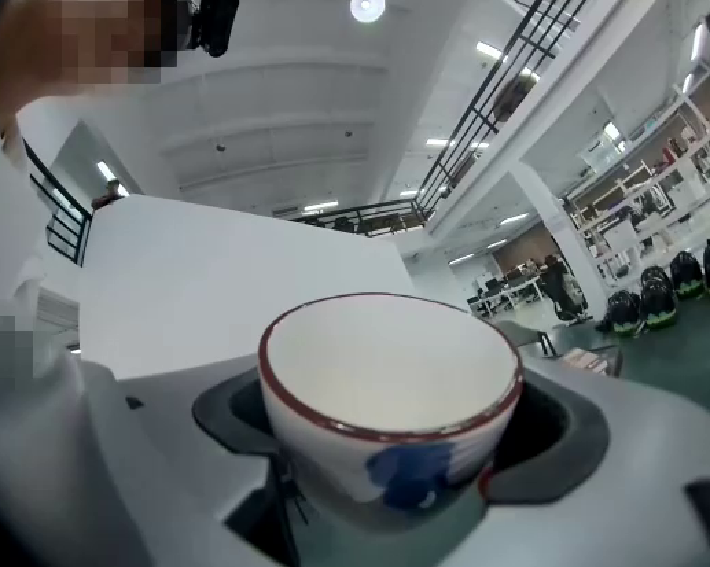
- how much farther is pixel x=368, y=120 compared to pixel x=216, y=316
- 3.13 metres
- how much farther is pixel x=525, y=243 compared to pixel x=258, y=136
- 1.45 metres
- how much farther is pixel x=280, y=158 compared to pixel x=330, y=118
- 0.74 metres
